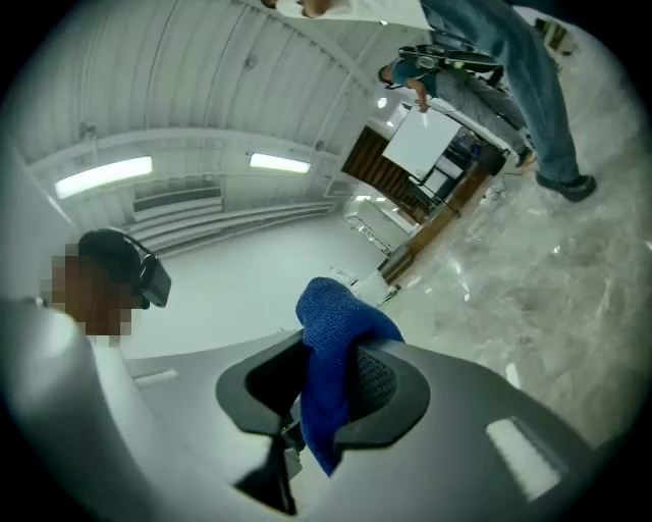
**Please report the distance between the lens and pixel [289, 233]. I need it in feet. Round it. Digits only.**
10

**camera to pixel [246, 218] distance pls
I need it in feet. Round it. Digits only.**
8

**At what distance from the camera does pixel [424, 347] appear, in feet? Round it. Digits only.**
2

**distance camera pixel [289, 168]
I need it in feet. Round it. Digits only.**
8

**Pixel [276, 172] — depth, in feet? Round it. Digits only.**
8

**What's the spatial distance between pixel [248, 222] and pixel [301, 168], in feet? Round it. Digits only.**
5

